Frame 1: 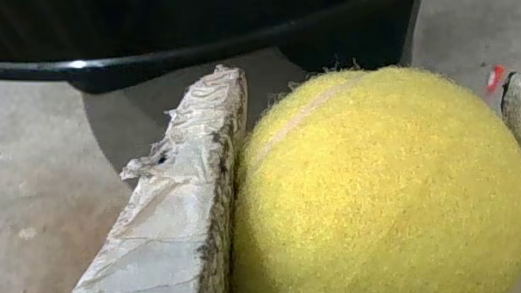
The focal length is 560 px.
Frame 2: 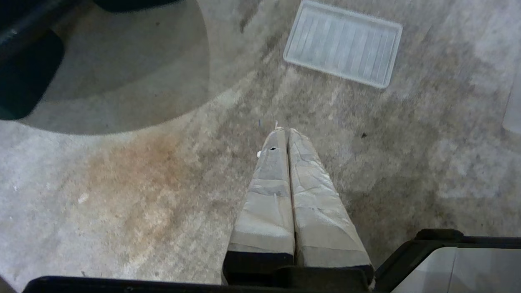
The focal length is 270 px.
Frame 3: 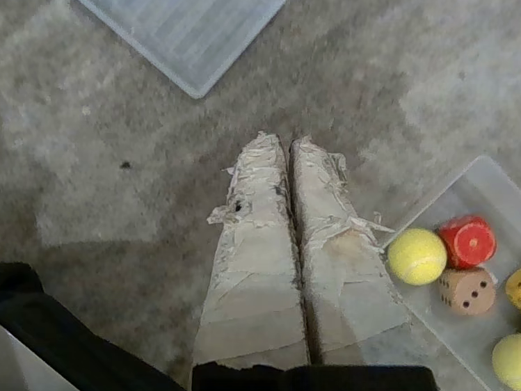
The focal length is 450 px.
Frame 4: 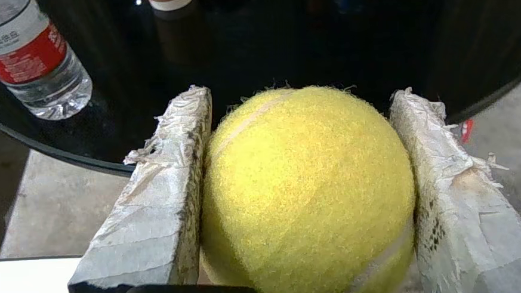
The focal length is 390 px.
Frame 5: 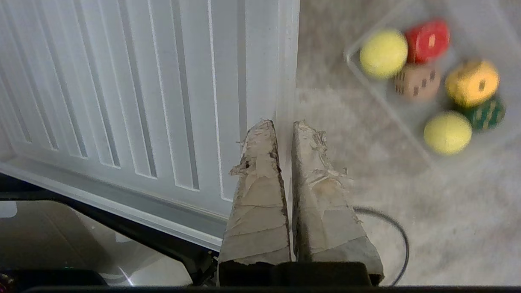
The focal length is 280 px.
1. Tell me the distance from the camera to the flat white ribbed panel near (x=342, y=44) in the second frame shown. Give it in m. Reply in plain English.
Roughly 0.692 meters from the viewpoint.
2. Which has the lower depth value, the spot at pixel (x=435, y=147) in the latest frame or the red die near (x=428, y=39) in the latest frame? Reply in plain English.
The nearer one is the red die near (x=428, y=39) in the latest frame.
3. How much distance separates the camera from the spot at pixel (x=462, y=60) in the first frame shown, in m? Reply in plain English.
It's 0.905 meters away.
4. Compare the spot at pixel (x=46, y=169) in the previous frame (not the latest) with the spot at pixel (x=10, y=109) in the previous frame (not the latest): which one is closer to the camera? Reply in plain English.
The spot at pixel (x=10, y=109) in the previous frame (not the latest) is closer.
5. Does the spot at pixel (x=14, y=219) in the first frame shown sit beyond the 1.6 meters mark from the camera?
No
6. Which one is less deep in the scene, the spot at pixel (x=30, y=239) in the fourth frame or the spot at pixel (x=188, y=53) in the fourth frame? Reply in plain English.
Closer: the spot at pixel (x=188, y=53) in the fourth frame
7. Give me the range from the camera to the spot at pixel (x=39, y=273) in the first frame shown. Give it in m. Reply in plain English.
About 0.844 meters from the camera.
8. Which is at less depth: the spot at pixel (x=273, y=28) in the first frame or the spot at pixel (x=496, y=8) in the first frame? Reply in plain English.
Should be the spot at pixel (x=273, y=28) in the first frame.
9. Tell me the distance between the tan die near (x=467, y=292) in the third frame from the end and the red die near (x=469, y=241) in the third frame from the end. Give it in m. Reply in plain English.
~0.057 meters
